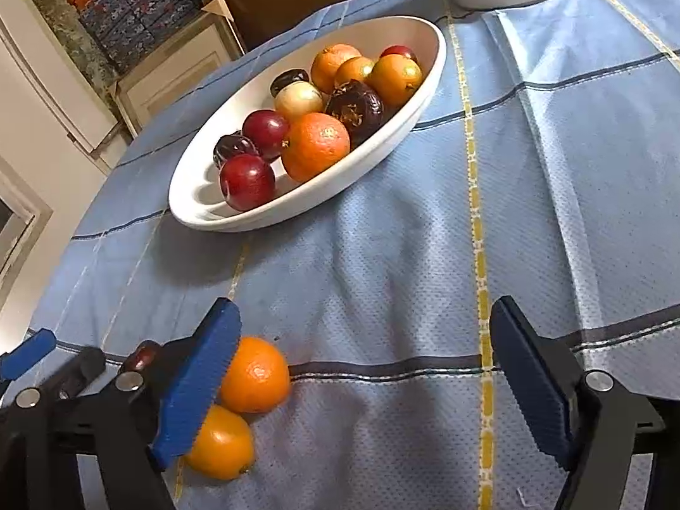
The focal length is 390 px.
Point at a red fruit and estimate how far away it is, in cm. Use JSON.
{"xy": [245, 175], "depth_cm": 24.6}
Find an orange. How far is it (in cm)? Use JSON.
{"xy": [256, 381], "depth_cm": 15.1}
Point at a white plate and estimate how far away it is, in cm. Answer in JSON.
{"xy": [197, 201], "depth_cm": 30.4}
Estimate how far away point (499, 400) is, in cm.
12.6
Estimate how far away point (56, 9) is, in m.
1.091
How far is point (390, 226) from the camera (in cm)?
21.2
